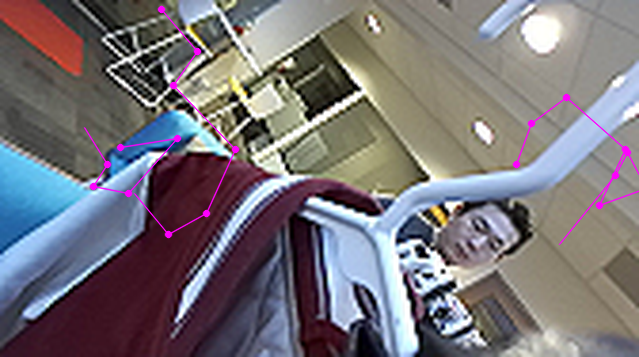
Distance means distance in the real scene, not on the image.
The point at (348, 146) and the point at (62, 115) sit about 2.84 m from each other.
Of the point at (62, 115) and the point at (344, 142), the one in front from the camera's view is the point at (62, 115).
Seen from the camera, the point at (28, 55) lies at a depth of 2.02 m.
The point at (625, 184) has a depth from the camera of 2.16 m.
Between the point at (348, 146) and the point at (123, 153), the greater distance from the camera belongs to the point at (348, 146).
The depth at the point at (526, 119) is 2.56 m.
